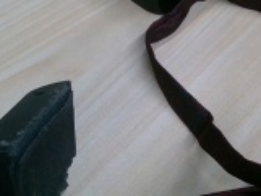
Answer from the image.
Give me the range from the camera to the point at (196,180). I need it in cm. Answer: 17.1 centimeters
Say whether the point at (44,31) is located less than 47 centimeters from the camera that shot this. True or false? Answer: True
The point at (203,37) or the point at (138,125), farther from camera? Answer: The point at (203,37)
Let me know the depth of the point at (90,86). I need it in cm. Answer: 19.5 centimeters
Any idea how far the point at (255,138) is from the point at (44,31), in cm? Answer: 13.6 centimeters
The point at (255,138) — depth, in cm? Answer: 18.5 centimeters
